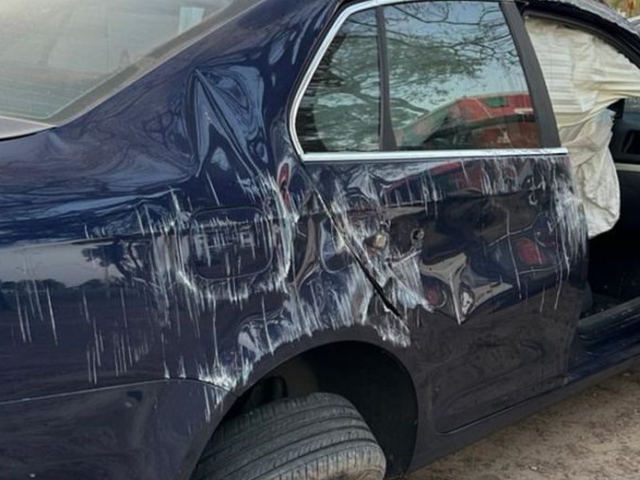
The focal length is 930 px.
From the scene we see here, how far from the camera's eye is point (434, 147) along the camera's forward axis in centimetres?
241

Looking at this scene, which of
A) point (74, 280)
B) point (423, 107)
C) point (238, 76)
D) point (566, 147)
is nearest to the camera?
point (74, 280)

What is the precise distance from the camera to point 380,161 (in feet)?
7.35

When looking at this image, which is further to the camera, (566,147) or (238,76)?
(566,147)

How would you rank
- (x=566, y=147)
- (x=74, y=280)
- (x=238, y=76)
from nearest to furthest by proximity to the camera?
1. (x=74, y=280)
2. (x=238, y=76)
3. (x=566, y=147)

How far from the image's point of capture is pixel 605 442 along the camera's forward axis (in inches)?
129

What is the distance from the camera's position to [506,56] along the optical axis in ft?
8.93

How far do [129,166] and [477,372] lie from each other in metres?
1.20

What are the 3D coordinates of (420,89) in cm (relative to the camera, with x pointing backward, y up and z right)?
(-243, 39, 26)

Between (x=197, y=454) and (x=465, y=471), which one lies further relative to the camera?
(x=465, y=471)

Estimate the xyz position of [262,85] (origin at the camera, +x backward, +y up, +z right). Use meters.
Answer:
(-2.06, 0.34, -0.12)

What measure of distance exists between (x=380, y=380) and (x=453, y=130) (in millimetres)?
691

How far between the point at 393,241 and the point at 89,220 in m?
0.81

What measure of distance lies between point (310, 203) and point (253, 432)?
545mm

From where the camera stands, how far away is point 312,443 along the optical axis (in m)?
2.15

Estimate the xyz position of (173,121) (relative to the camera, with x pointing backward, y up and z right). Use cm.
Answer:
(-192, 24, -30)

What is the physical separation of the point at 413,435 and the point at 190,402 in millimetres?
822

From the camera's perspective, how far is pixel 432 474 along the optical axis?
3.03 metres

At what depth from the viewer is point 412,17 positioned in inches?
96.8

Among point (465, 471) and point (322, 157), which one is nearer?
point (322, 157)

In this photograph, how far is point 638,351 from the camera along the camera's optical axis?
3256 mm

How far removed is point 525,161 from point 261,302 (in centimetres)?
105

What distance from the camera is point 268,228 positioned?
77.5 inches
